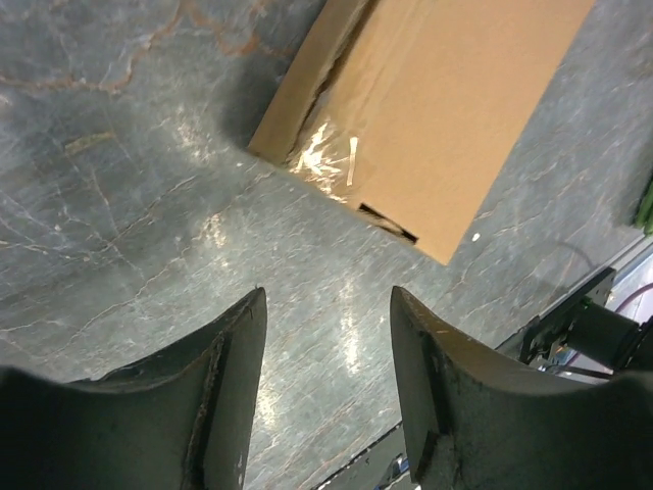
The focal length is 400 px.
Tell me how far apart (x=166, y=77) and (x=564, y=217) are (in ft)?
1.229

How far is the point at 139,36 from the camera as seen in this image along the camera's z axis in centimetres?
12.8

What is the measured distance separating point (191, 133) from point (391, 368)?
0.219 metres

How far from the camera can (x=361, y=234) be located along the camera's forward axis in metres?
0.224

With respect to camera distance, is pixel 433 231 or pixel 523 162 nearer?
pixel 433 231

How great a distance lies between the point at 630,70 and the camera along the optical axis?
0.350 m

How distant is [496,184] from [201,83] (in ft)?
0.720

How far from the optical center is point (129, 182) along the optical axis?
143mm

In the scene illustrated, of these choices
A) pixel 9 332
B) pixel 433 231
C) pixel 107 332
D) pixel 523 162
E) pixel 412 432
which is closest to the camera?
pixel 412 432

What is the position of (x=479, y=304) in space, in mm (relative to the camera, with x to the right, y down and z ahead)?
(126, 51, 343)

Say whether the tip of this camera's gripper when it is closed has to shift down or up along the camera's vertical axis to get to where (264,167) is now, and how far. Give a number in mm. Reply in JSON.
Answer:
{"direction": "up", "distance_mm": 53}

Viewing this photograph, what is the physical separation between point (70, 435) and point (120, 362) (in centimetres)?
14.1

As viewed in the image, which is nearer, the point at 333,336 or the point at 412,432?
the point at 412,432

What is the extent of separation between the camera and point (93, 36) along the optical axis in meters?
0.122

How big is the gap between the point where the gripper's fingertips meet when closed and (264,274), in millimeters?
55

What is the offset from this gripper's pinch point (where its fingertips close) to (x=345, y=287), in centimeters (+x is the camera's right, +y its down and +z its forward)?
(1.0, 0.5, 8.4)

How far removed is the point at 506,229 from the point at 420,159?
0.176 metres

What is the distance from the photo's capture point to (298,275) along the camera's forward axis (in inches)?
8.18

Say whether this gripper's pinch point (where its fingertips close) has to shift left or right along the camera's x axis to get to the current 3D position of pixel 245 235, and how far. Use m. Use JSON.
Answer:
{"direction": "left", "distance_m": 0.037}

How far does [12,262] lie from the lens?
5.16 inches

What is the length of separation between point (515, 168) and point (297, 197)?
190mm

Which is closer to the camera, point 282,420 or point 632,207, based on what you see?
point 282,420

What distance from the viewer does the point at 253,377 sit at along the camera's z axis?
122mm

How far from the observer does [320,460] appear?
0.286m

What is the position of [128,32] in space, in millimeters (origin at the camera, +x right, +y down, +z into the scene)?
(-65, -68, 126)

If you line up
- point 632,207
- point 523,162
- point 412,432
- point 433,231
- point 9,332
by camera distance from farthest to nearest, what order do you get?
point 632,207
point 523,162
point 433,231
point 9,332
point 412,432

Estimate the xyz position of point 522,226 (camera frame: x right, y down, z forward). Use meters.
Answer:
(0.161, -0.017, 0.338)
